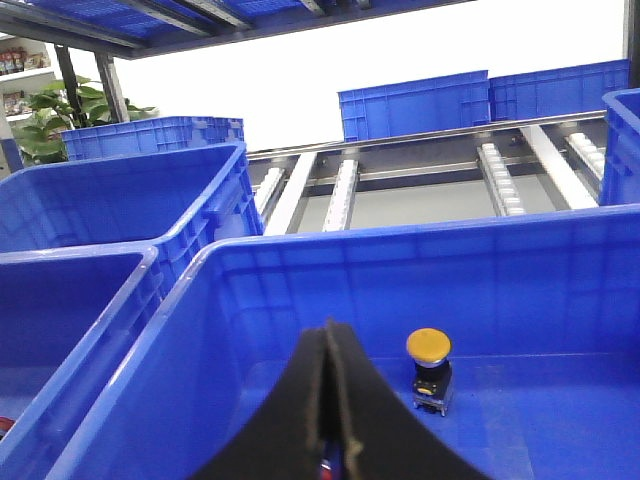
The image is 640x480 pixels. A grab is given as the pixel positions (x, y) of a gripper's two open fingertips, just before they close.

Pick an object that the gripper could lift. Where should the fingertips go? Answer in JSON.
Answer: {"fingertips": [[397, 367], [465, 365]]}

